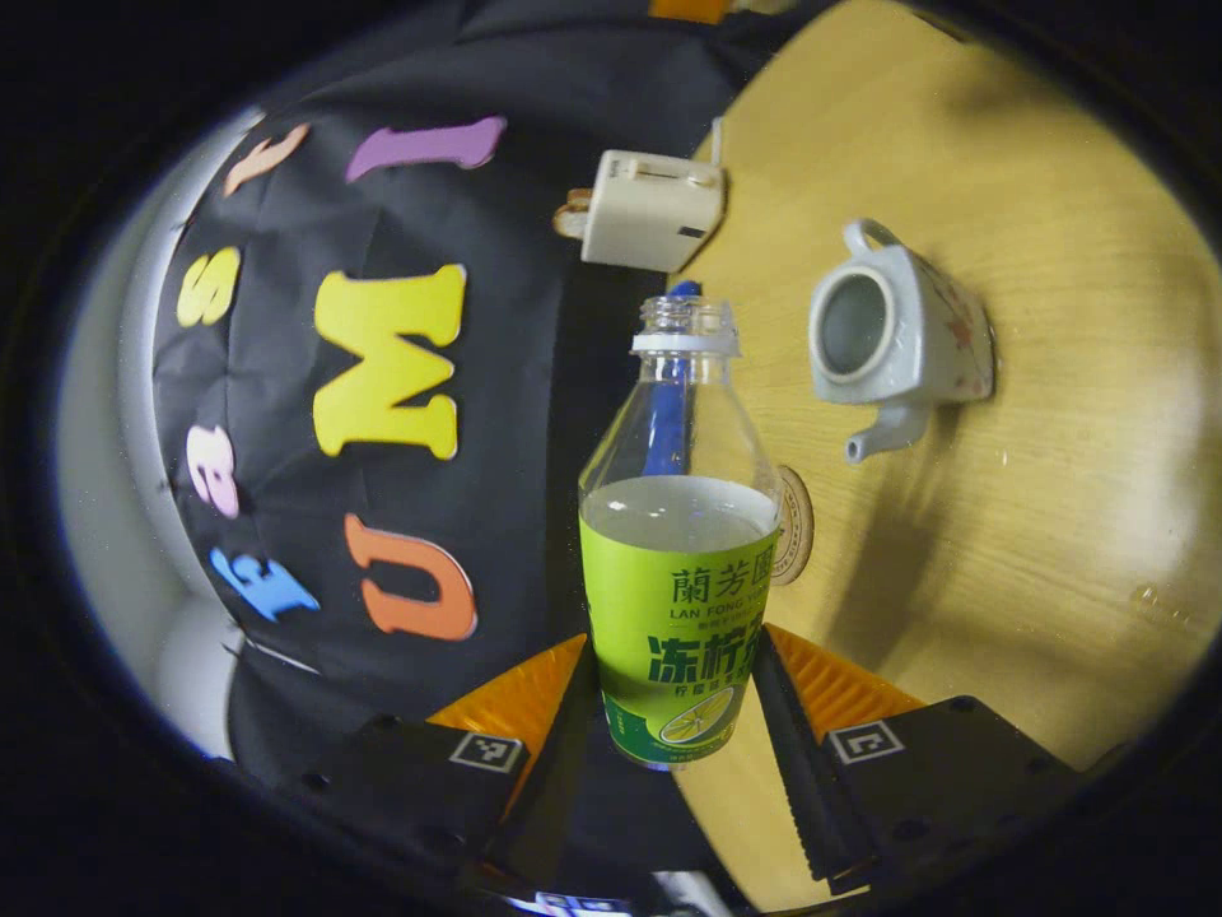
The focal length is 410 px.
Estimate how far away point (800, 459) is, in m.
0.27
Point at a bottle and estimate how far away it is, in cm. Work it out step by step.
Position in the image: (676, 485)
Endpoints: (579, 527), (777, 527)
Span in pixels = 777 − 579 = 198 px
Real span ≈ 5.2 cm
Distance = focal length × real span / span in pixels = 410 × 5.2 / 198 = 10.8 cm
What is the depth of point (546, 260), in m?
0.50
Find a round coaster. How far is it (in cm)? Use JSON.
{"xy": [796, 539], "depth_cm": 25.7}
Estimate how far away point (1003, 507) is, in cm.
12.1
